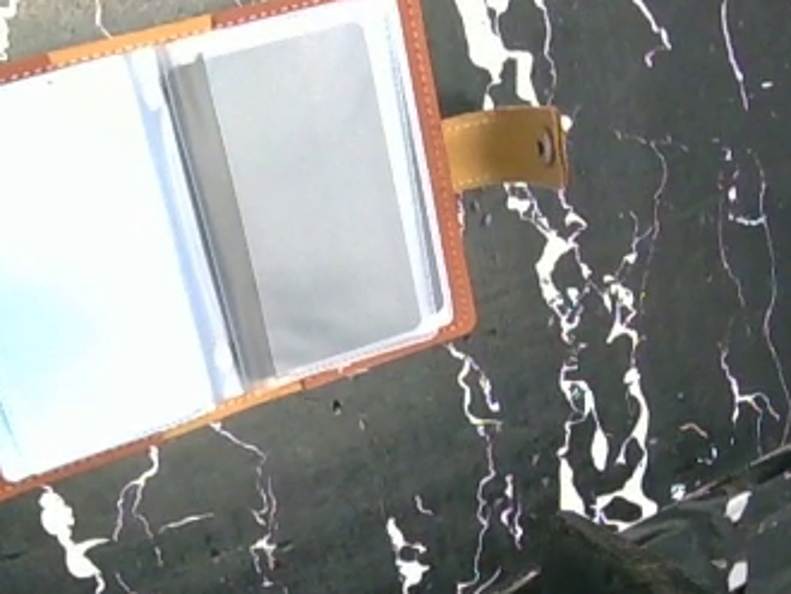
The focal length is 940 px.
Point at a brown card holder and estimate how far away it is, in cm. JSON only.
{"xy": [492, 147], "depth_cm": 26.9}
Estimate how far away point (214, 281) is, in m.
0.251
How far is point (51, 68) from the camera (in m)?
0.225
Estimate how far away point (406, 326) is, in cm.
27.0
